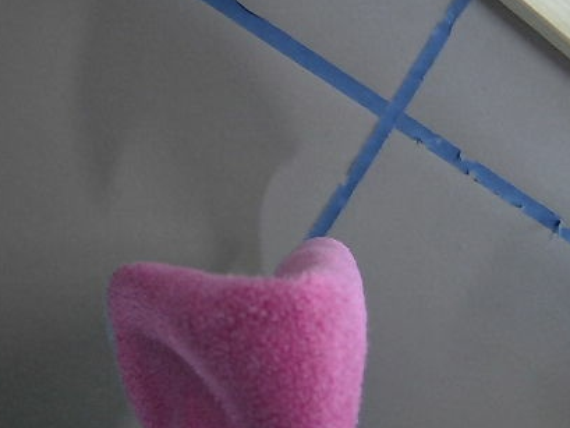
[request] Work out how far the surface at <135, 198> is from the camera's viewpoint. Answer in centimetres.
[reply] Approximately 33.0 centimetres.
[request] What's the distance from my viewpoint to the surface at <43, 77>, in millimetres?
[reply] I'd say 309 millimetres.
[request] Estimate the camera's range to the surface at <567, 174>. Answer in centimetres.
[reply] It's 38.3 centimetres away.
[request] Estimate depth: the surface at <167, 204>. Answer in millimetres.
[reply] About 335 millimetres.
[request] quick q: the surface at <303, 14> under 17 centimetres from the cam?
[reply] No
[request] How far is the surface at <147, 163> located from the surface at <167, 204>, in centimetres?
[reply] Best guess: 2.4 centimetres.
